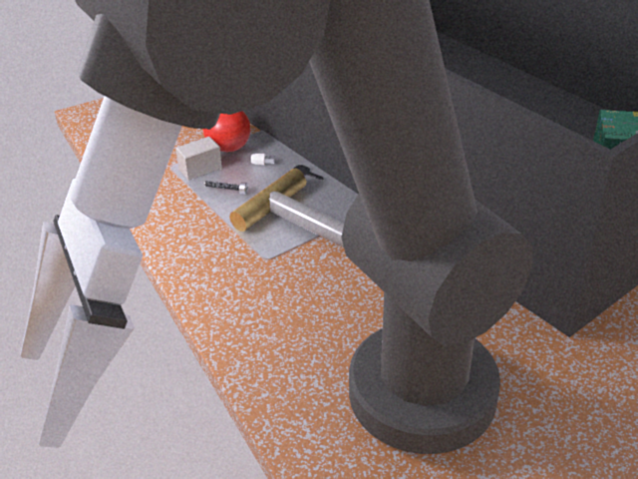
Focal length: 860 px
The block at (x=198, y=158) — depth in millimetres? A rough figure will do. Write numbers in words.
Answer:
One thousand seventy-five millimetres
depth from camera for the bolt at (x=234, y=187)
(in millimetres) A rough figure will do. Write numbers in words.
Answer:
One thousand fifty-eight millimetres
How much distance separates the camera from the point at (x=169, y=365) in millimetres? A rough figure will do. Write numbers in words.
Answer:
Two thousand ninety-five millimetres
